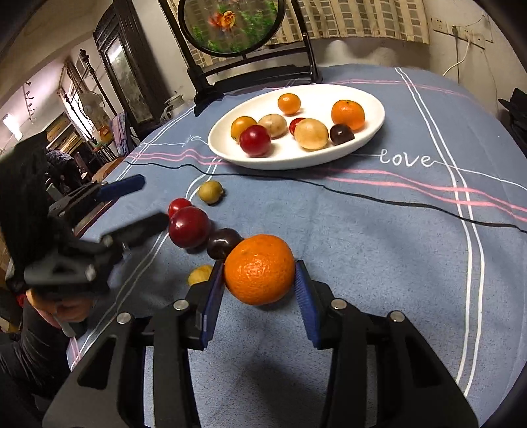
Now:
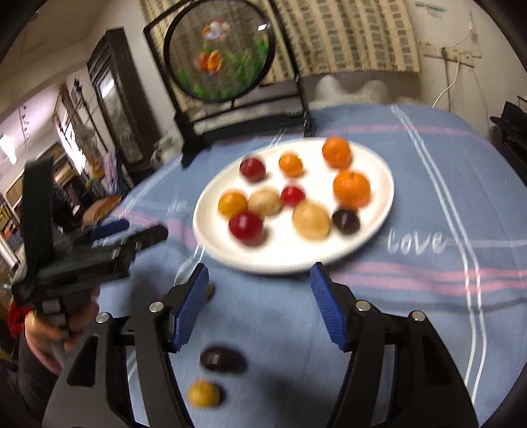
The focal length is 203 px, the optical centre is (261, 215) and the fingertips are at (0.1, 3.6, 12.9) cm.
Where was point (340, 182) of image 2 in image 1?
[337, 106]
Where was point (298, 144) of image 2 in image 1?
[304, 87]
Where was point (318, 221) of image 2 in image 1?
[317, 132]
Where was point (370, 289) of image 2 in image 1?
[364, 185]
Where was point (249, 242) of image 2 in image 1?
[257, 154]
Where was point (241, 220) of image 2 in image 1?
[251, 132]
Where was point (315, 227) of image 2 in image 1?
[314, 138]
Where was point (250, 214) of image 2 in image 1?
[259, 128]
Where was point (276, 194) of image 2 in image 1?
[282, 117]
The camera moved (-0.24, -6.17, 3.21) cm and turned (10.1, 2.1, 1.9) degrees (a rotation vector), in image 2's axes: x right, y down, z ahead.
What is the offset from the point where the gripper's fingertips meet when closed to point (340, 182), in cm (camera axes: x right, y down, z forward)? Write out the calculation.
In image 1: (337, 106)
Lens distortion: too large to triangulate
Estimated depth ≈ 20.8 cm
Right of the camera ≈ 8.7 cm
Down from the camera ≈ -3.6 cm
From the fingertips = (right, down, depth) − fingertips = (8.7, -3.6, 20.8) − (0.1, 3.6, 12.9) = (8.6, -7.2, 7.9) cm
Is that point where the fingertips would close? no
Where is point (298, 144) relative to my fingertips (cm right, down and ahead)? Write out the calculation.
In image 1: (304, 87)
Lens distortion: too large to triangulate
Estimated depth ≈ 33.2 cm
Right of the camera ≈ 6.5 cm
Down from the camera ≈ -12.2 cm
From the fingertips = (right, down, depth) − fingertips = (6.5, -12.2, 33.2) − (0.1, 3.6, 12.9) = (6.4, -15.8, 20.3) cm
Is that point where the fingertips would close? no
